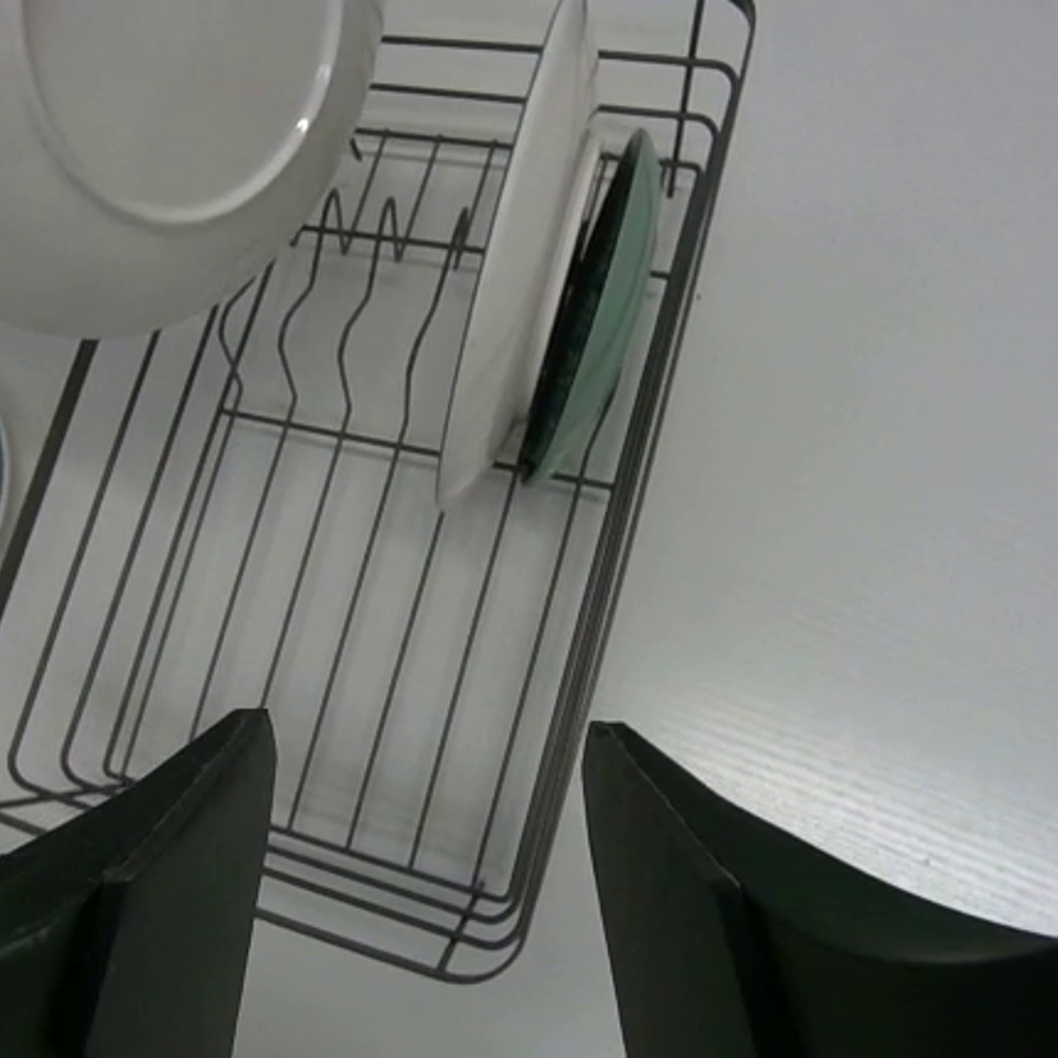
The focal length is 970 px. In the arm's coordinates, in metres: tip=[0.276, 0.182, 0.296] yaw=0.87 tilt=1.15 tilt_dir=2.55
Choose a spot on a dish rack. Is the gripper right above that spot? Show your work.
Dish rack: pixel (232, 542)
Where the gripper would land: (591, 829)
Offset right in the picture ≈ -0.176 m
Offset up in the picture ≈ 0.147 m
Picture right, in the arm's axes = (cos(yaw), sin(yaw)) = (cos(0.87), sin(0.87)) = (0.645, 0.764)
Picture up, in the arm's axes = (-sin(yaw), cos(yaw)) = (-0.764, 0.645)
Move = offset right × picture right + offset up × picture up = -0.176 × (0.645, 0.764) + 0.147 × (-0.764, 0.645) = (-0.226, -0.040) m
Target = tip + move = (0.276, 0.182) + (-0.226, -0.040) = (0.050, 0.142) m
Length of the move = √((-0.226)² + (-0.040)²) = 0.230 m
Lined up (within 0.02 m)? 0.230 ≥ 0.02, so no
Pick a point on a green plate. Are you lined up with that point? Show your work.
Green plate: pixel (604, 296)
Where the gripper would land: (591, 829)
Offset right in the picture ≈ 0.025 m
Offset up in the picture ≈ 0.177 m
Picture right, in the arm's axes = (cos(yaw), sin(yaw)) = (cos(0.87), sin(0.87)) = (0.645, 0.764)
Picture up, in the arm's axes = (-sin(yaw), cos(yaw)) = (-0.764, 0.645)
Move = offset right × picture right + offset up × picture up = 0.025 × (0.645, 0.764) + 0.177 × (-0.764, 0.645) = (-0.119, 0.133) m
Target = tip + move = (0.276, 0.182) + (-0.119, 0.133) = (0.157, 0.315) m
Length of the move = √((-0.119)² + 0.133²) = 0.178 m
Lined up (within 0.02 m)? 0.178 ≥ 0.02, so no
